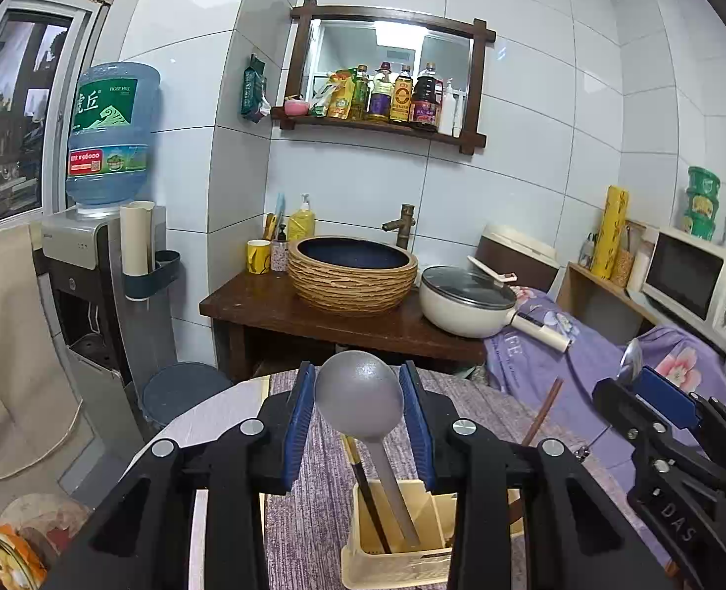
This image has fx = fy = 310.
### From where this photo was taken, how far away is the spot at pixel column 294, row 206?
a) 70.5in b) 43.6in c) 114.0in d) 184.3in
b)

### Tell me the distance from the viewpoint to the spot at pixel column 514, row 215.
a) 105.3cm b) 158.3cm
a)

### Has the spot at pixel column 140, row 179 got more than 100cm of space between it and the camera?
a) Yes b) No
b)

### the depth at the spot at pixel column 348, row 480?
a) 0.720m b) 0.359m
b)

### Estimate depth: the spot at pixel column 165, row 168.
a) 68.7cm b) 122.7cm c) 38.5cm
a)

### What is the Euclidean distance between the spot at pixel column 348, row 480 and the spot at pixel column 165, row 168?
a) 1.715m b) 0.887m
b)

